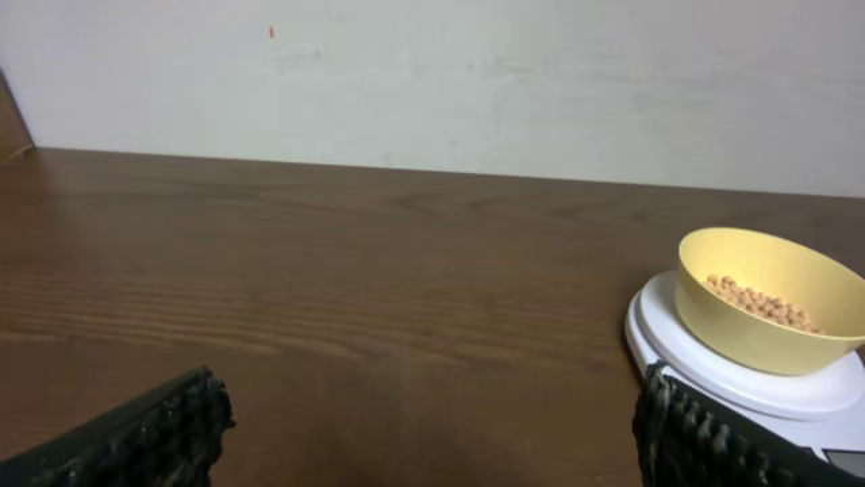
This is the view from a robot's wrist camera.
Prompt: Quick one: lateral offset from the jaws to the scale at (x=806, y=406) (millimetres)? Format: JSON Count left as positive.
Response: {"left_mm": -224}

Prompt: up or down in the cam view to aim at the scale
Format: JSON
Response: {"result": "down"}

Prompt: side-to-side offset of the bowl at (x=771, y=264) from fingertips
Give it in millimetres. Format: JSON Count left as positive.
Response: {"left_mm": -253}

